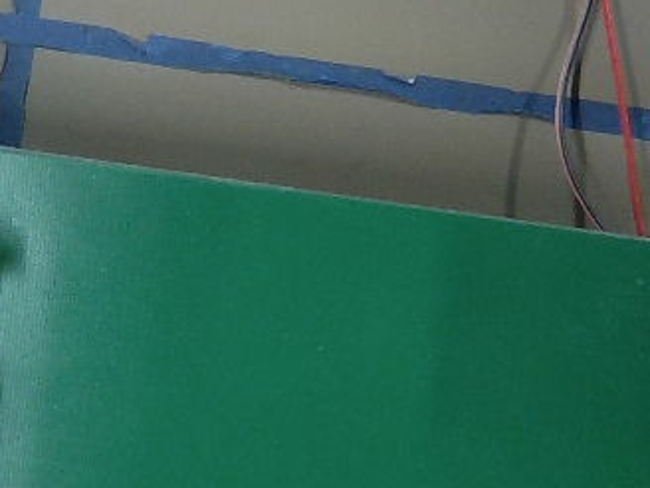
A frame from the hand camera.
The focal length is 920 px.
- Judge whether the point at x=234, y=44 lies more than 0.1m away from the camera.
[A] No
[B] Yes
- [B]
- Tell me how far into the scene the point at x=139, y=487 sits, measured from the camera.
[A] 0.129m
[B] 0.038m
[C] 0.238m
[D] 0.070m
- [C]
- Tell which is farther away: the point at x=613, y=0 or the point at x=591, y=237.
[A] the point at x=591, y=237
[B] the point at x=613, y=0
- [B]
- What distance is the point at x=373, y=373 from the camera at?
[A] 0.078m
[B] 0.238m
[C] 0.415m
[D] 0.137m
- [B]
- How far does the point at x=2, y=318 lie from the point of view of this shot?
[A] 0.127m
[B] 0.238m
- [B]
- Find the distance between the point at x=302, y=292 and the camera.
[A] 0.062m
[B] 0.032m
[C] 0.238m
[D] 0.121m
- [C]
